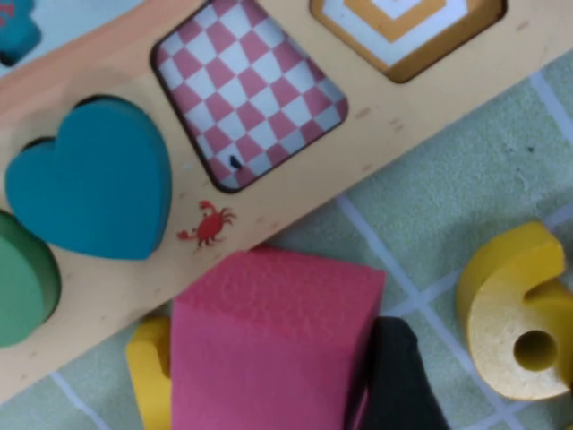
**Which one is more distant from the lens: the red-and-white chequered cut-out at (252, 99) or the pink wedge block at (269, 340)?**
red-and-white chequered cut-out

